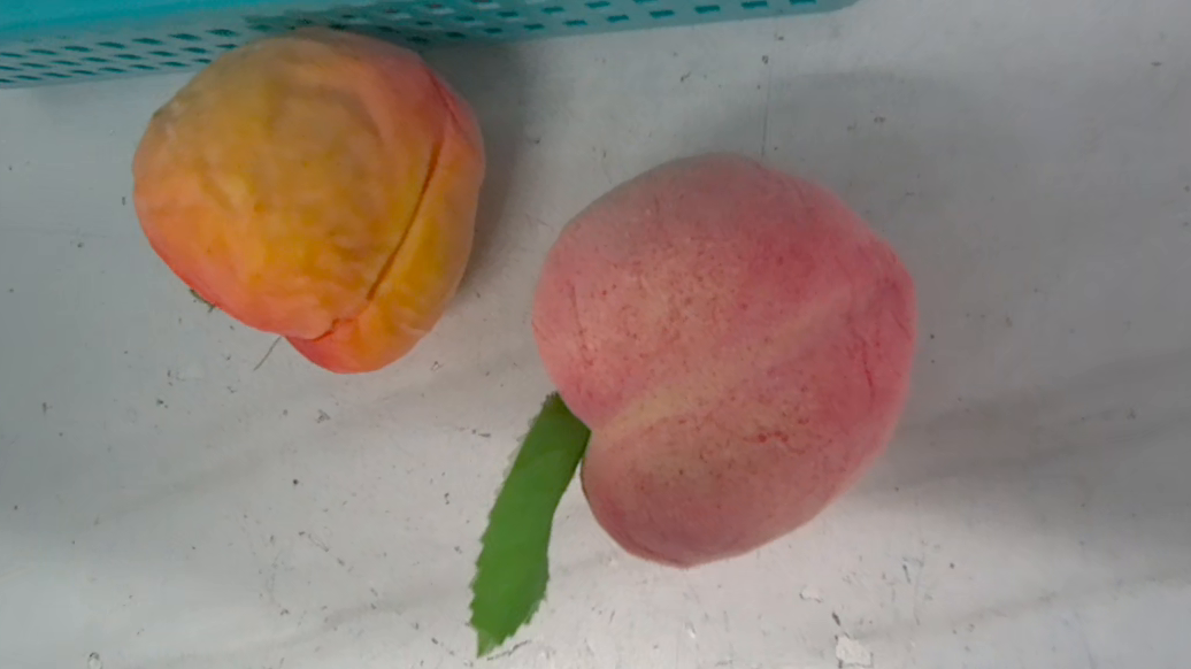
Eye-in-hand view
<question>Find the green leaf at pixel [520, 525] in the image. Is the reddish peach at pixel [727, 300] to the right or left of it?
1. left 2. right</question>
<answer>2. right</answer>
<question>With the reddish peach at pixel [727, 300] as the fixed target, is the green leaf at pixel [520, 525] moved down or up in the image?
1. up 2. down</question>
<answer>1. up</answer>
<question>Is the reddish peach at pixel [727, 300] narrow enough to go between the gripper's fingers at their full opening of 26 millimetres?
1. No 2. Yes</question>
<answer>1. No</answer>
